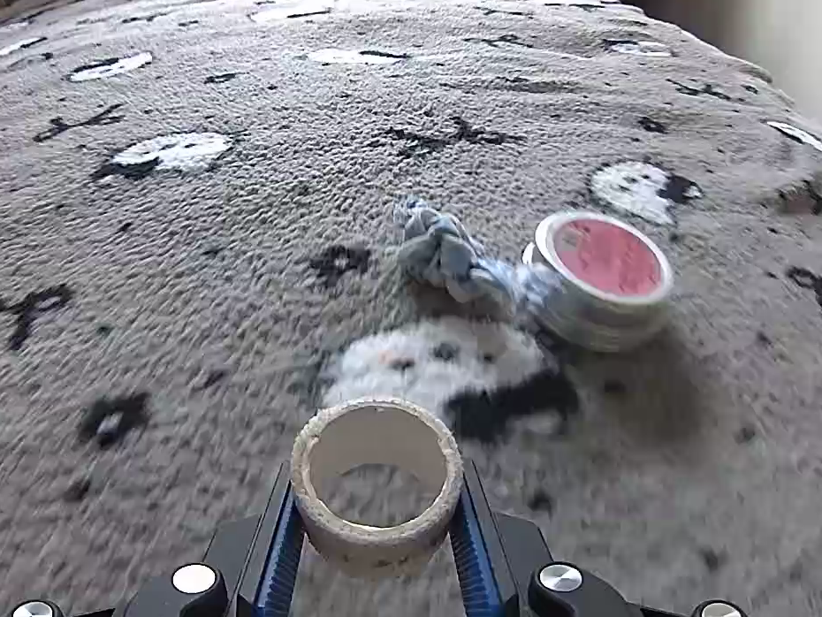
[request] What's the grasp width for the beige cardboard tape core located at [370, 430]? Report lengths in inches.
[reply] 1.3 inches
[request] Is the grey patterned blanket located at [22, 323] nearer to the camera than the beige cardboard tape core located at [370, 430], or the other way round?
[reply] The beige cardboard tape core is closer to the camera.
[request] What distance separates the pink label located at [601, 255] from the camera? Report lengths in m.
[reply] Around 0.217 metres.
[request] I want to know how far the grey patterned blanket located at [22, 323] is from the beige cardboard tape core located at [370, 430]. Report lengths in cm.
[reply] My estimate is 20.1 centimetres.
